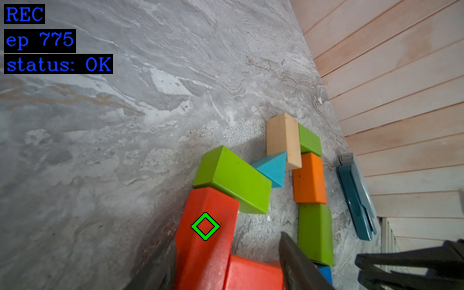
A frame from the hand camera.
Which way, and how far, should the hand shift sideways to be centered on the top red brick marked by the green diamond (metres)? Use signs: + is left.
0.013

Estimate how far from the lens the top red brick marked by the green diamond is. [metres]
0.095

